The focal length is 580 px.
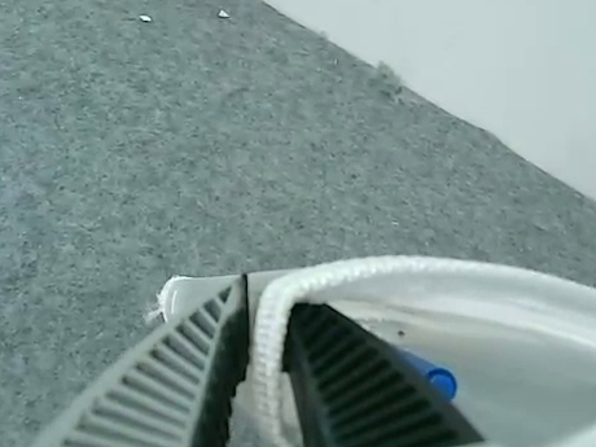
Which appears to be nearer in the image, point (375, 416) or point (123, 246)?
point (375, 416)

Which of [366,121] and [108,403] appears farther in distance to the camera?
[366,121]

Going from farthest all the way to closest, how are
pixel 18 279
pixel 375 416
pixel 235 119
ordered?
1. pixel 235 119
2. pixel 18 279
3. pixel 375 416

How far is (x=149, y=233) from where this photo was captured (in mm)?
328

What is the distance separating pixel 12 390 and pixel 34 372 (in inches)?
0.45

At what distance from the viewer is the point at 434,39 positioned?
428 millimetres

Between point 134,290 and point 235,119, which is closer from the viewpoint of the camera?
point 134,290

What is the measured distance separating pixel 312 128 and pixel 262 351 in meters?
0.296

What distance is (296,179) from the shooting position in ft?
1.219

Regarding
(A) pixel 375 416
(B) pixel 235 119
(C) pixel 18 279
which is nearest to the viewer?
(A) pixel 375 416

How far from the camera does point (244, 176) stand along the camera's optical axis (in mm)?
365

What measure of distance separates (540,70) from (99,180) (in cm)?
29.8

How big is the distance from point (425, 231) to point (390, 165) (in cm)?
5.6

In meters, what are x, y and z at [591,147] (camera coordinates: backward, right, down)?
(-0.404, 0.205, -0.053)

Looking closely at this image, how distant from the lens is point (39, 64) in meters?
0.389

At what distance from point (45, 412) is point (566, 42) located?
37.3 cm

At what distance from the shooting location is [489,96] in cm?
42.4

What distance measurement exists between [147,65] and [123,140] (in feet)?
0.238

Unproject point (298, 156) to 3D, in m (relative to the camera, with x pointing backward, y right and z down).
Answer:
(-0.384, 0.000, -0.044)

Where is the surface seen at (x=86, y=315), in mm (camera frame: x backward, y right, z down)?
(-294, -105, 45)

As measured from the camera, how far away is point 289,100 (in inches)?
16.31

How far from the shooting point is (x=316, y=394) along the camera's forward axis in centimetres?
9.9

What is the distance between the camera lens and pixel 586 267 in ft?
1.231
